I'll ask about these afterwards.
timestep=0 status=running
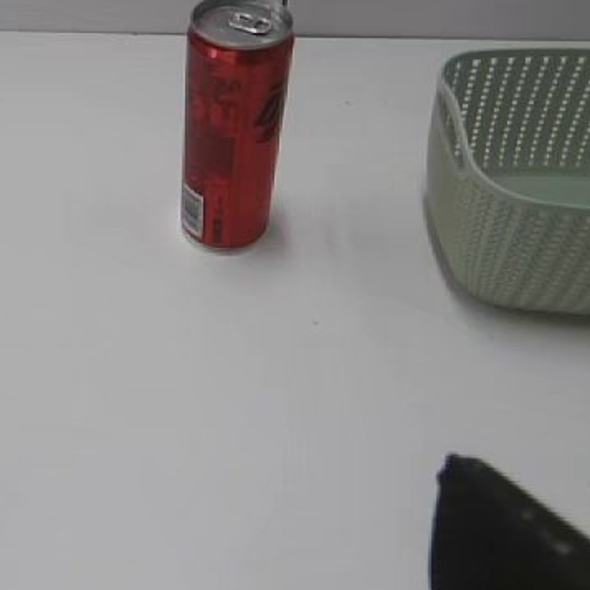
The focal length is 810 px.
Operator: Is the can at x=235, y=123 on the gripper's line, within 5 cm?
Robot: Yep.
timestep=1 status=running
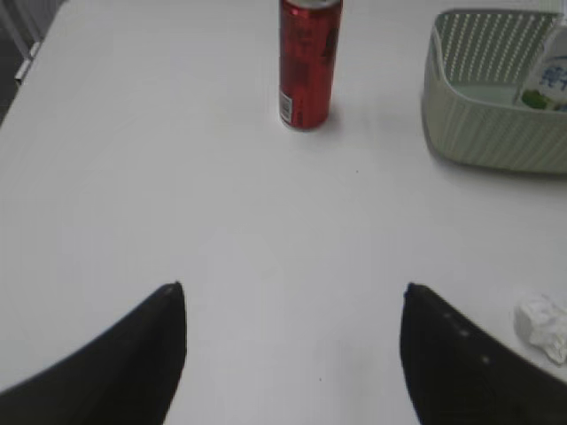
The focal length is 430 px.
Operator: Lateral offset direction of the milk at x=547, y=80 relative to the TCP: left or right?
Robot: Right.
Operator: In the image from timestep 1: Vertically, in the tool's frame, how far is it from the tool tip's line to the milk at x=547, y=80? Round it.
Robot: 3 cm up.
